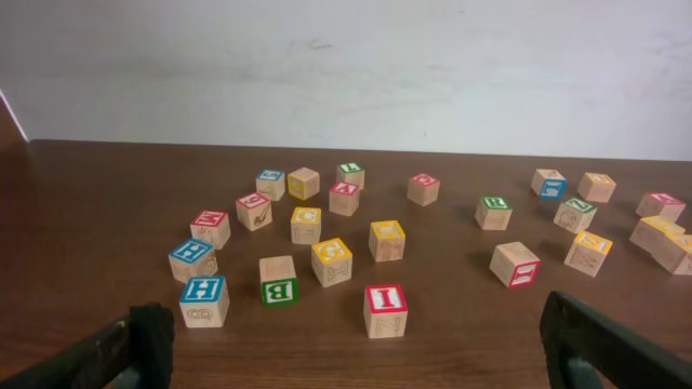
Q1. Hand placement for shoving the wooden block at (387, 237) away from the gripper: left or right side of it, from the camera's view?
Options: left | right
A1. left

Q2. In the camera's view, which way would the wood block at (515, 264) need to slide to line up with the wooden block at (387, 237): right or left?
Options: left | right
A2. left

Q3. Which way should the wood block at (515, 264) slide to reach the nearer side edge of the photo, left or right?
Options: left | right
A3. right

